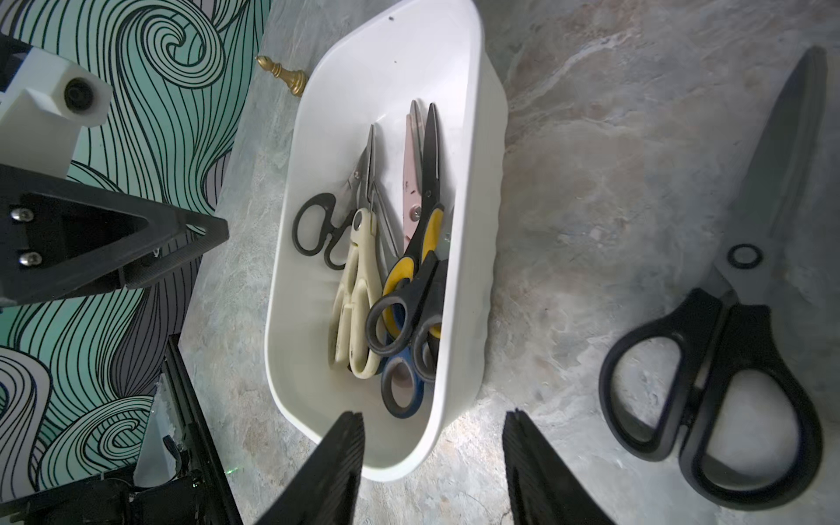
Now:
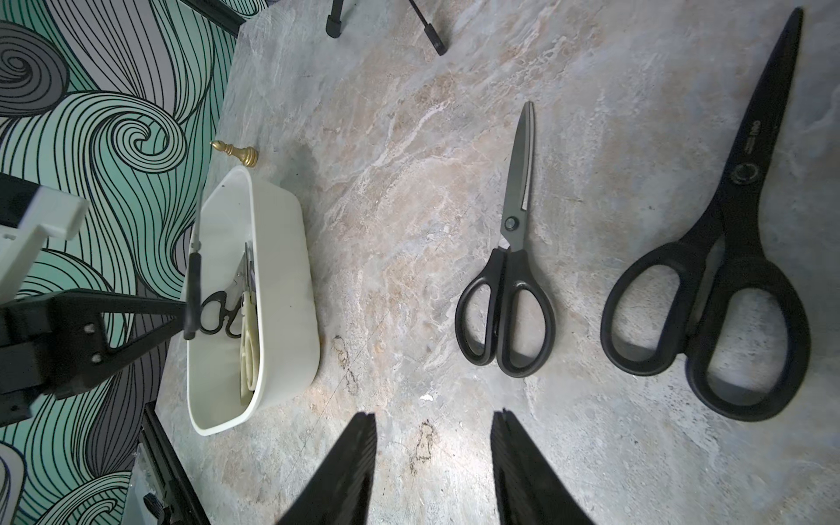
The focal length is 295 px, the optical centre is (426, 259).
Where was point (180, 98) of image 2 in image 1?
[220, 0]
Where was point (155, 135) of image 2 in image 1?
[190, 41]
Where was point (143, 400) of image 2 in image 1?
[167, 332]
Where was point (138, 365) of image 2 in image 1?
[163, 295]
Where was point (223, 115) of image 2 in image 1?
[269, 27]
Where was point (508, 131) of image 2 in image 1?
[753, 96]
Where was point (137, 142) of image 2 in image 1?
[169, 46]
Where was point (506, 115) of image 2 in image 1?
[753, 67]
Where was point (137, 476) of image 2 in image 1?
[159, 405]
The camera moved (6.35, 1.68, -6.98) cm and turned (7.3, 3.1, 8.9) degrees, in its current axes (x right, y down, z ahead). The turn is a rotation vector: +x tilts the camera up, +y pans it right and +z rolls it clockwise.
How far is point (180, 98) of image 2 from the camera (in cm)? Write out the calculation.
Same point in image 1: (220, 0)
Lens distortion: small, but non-square pixels can throw off triangulation
Estimated depth ≈ 55.8 cm
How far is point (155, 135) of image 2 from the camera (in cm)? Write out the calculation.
Same point in image 1: (190, 41)
Lens distortion: small, but non-square pixels can throw off triangulation
Estimated depth ≈ 54.1 cm
